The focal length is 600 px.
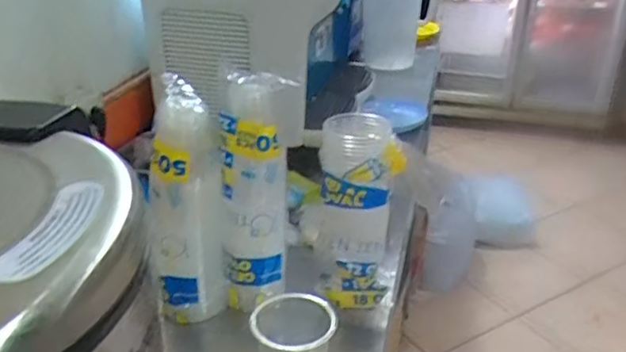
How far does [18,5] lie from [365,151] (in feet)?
2.704

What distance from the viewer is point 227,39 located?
1.240 m

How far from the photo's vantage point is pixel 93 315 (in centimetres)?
44.2

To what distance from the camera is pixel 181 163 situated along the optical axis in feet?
2.446

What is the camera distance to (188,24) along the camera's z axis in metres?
1.253

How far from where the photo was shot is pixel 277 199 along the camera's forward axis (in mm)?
847

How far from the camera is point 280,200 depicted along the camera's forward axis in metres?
0.851

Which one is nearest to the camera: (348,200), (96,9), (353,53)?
(348,200)

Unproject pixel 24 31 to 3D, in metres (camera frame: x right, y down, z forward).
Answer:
(-0.582, -0.292, 1.216)

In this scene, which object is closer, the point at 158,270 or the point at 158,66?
the point at 158,270

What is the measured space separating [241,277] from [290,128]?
1.669ft

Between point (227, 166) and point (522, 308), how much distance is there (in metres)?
1.996

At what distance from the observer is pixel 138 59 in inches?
51.51

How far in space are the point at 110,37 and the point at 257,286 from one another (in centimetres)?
68.7

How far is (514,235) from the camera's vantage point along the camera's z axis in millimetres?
2697

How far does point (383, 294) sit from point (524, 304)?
178.7cm

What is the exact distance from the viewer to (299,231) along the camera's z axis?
1.120m

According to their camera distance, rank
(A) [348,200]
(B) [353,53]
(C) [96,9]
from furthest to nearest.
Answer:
(B) [353,53], (C) [96,9], (A) [348,200]

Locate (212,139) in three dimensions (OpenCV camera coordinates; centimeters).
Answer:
(-13.3, -4.9, 80.0)

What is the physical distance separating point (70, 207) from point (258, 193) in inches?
16.00

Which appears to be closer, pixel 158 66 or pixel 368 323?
pixel 368 323

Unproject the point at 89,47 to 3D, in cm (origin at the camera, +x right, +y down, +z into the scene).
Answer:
(-47.2, -27.1, 127.3)

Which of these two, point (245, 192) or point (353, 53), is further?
point (353, 53)
